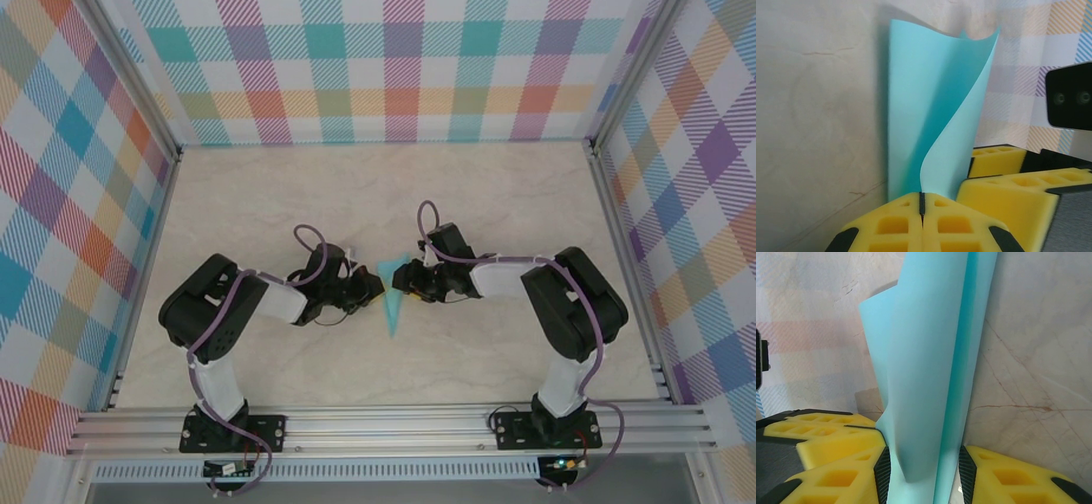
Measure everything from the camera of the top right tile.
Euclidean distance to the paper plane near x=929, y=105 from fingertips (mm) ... 47
